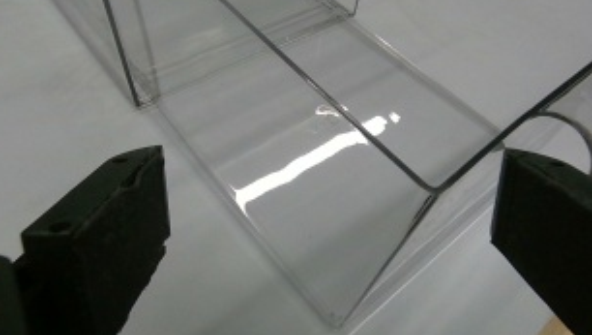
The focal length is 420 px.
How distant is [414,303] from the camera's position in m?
0.17

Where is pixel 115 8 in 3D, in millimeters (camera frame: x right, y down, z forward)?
(-77, -68, 175)

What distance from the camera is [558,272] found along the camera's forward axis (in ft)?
0.26

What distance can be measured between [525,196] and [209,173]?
0.453ft

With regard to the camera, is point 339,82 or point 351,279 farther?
point 339,82

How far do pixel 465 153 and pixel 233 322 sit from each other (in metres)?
0.14

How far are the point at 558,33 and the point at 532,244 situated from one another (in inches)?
10.56

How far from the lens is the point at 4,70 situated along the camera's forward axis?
22.1 centimetres

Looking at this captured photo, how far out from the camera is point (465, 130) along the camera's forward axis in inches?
8.83

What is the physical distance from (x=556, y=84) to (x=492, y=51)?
43 mm

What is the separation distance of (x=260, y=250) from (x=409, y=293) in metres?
0.06

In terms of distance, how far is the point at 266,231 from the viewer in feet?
0.58

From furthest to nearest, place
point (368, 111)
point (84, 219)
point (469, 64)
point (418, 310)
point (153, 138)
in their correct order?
point (469, 64)
point (368, 111)
point (153, 138)
point (418, 310)
point (84, 219)

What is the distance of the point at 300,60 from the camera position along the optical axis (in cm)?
24.7

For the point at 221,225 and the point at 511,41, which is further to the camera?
the point at 511,41

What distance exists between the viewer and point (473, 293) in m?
0.17

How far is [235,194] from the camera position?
0.19 meters

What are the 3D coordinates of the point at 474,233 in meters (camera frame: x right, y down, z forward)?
(0.078, 0.029, 0.186)

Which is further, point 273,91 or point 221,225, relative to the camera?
point 273,91

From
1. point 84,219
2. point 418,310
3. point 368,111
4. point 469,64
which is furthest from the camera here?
point 469,64

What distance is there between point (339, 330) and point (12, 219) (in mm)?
139

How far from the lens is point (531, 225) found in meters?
0.09

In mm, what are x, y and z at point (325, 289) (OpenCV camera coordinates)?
(12, 47, 166)
